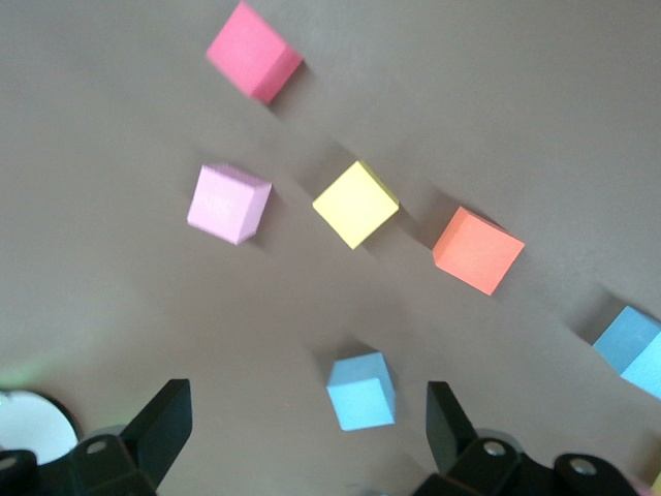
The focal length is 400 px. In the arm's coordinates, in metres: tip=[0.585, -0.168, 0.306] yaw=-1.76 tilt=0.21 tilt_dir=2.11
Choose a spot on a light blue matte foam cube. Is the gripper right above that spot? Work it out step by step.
Light blue matte foam cube: at (362, 392)
Going straight down, the gripper lands at: (366, 245)
Gap right in the image ≈ -0.001 m
Gap up in the image ≈ -0.155 m
Image right, in the arm's axes = (cos(yaw), sin(yaw)) = (cos(-1.76), sin(-1.76)) = (-0.188, -0.982)
Image up, in the arm's axes = (-sin(yaw), cos(yaw)) = (0.982, -0.188)
Move = gap right × image right + gap up × image up = -0.001 × (-0.188, -0.982) + (-0.155) × (0.982, -0.188) = (-0.152, 0.030) m
Goal = tip + move = (0.585, -0.168) + (-0.152, 0.030) = (0.433, -0.138) m
Distance to move = √((-0.152)² + 0.030²) = 0.155 m
Lined up (within 0.02 m)? 0.155 ≥ 0.02, so no
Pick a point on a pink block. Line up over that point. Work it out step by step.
Pink block: at (249, 52)
Going straight down, the gripper lands at: (366, 245)
Gap right in the image ≈ -0.104 m
Gap up in the image ≈ 0.198 m
Image right, in the arm's axes = (cos(yaw), sin(yaw)) = (cos(-1.76), sin(-1.76)) = (-0.188, -0.982)
Image up, in the arm's axes = (-sin(yaw), cos(yaw)) = (0.982, -0.188)
Move = gap right × image right + gap up × image up = -0.104 × (-0.188, -0.982) + 0.198 × (0.982, -0.188) = (0.214, 0.065) m
Goal = tip + move = (0.585, -0.168) + (0.214, 0.065) = (0.799, -0.103) m
Distance to move = √(0.214² + 0.065²) = 0.224 m
Lined up before moving (within 0.02 m)? 0.224 ≥ 0.02, so no
